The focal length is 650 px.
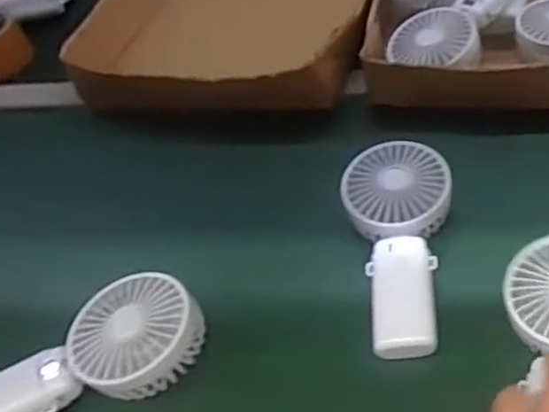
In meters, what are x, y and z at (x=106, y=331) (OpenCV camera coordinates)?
(-0.108, 0.087, 0.495)

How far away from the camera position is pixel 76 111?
830 mm

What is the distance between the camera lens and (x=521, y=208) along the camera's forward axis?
630mm

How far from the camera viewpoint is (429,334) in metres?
0.452

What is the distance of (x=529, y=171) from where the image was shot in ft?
2.063

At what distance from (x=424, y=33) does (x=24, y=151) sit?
0.463 meters

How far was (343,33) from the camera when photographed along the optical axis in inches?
24.87

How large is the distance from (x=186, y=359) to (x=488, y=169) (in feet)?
1.145

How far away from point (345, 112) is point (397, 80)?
8.2 centimetres

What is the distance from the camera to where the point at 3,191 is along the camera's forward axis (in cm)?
79.1

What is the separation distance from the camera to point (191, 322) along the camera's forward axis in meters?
0.497

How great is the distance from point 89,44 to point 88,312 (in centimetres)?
34.1

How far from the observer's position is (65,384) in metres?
0.500

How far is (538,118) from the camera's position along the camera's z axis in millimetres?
622

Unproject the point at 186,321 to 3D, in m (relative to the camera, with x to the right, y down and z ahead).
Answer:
(-0.056, 0.081, 0.490)

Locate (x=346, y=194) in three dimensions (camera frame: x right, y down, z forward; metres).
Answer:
(0.061, -0.010, 0.531)
